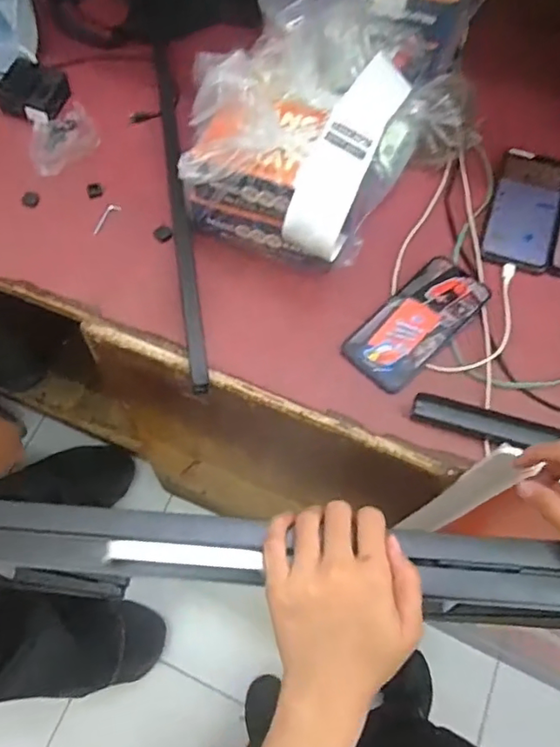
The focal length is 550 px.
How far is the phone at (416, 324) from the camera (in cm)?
61.1
